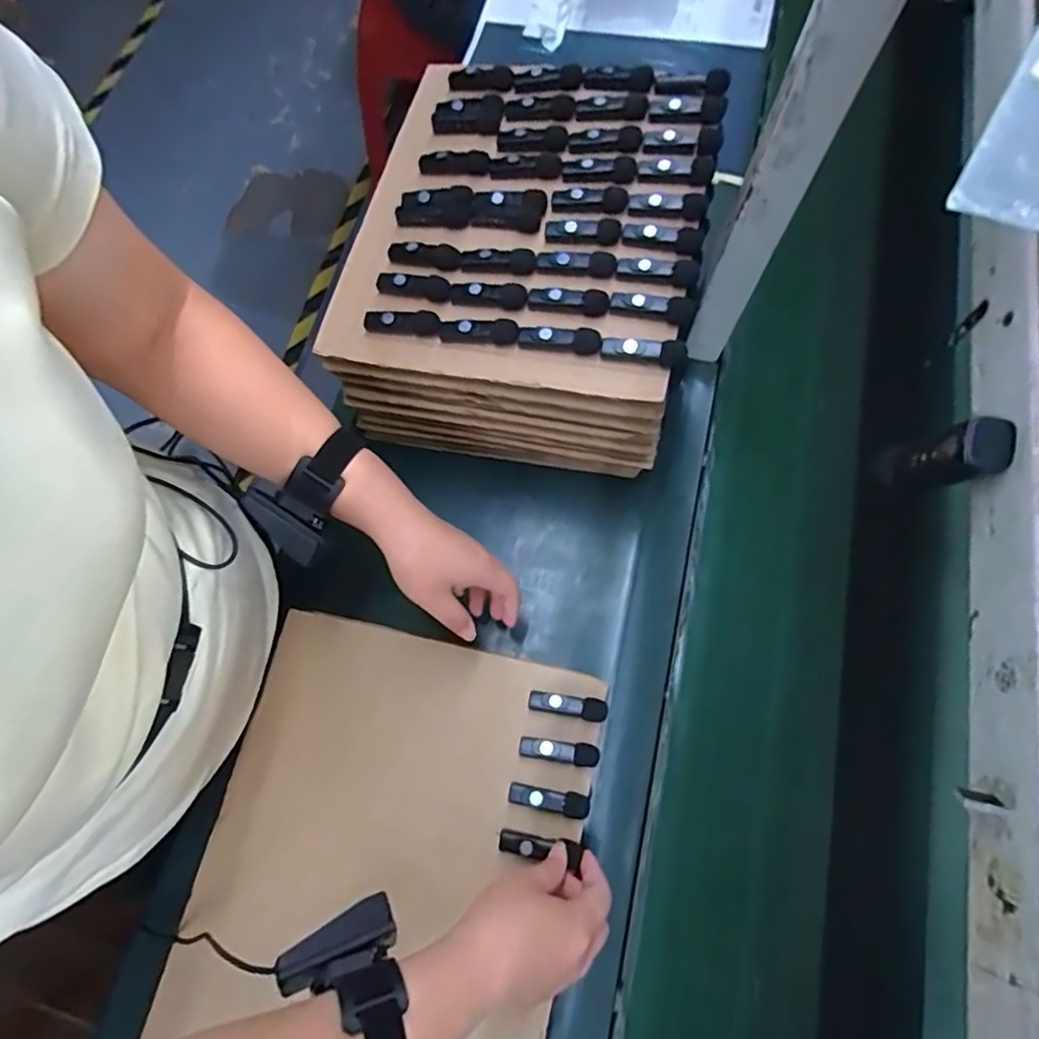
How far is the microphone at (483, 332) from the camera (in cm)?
48.1
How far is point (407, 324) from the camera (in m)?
0.485
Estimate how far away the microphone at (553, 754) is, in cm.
49.2
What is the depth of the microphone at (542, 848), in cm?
46.7
